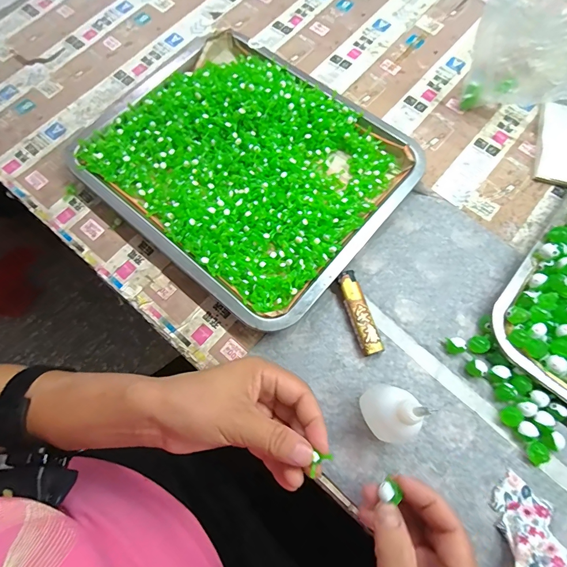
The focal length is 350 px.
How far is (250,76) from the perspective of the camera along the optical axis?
0.384 m

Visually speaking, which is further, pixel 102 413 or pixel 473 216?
pixel 473 216

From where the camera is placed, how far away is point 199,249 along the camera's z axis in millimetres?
335

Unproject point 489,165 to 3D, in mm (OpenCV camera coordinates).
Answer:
(225, -130, 385)

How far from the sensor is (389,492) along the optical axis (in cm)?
23.5

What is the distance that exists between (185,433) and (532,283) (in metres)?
0.320

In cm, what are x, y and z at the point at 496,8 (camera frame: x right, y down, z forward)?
(18.9, -24.4, 31.3)

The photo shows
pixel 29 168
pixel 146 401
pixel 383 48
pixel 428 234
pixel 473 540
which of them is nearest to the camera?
pixel 146 401

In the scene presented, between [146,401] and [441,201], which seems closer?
[146,401]

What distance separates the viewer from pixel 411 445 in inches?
11.69

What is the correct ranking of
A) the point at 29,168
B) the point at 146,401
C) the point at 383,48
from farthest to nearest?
the point at 383,48
the point at 29,168
the point at 146,401

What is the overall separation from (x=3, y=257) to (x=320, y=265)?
102.9cm

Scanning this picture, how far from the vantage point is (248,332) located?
1.076ft

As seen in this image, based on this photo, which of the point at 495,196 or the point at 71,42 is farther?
the point at 71,42

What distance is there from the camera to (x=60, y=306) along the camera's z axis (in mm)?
1053

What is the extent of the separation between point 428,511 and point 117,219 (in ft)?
1.205

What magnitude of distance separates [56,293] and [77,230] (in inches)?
32.64

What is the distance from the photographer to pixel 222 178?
14.61 inches

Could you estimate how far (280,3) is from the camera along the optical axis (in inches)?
18.71

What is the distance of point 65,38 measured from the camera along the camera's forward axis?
46.5 cm

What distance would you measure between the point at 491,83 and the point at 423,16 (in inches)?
5.99

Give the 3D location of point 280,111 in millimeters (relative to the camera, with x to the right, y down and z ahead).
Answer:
(-3, -185, 378)

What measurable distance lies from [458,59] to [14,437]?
60.1 centimetres
